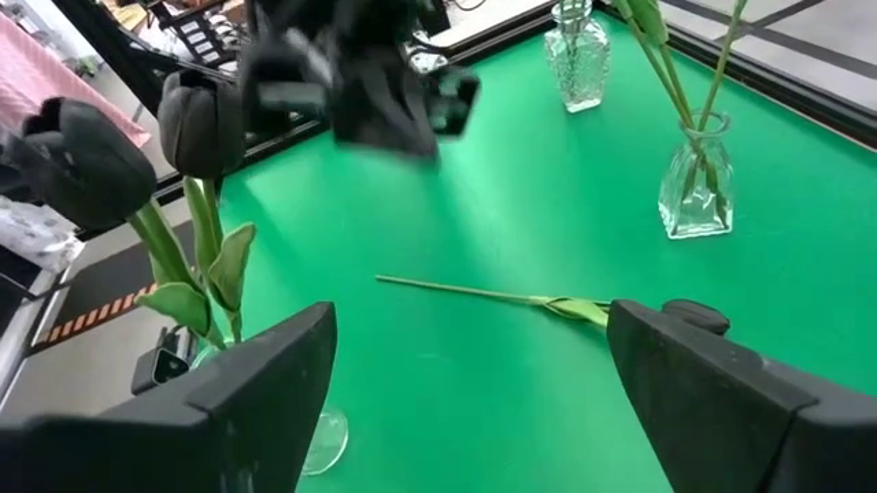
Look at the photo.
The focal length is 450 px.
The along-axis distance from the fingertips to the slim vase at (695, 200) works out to 0.30 m.
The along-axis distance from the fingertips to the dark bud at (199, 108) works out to 0.14 m.
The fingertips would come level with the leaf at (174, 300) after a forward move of 0.07 m.
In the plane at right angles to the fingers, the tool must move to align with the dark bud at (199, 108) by 0.13 m to the left and 0.04 m up.
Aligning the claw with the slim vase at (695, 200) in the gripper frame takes 0.23 m to the right and 0.05 m down.
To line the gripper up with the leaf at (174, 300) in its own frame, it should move 0.12 m to the left and 0.03 m down.
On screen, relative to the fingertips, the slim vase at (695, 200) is higher.
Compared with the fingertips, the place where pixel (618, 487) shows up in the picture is lower.
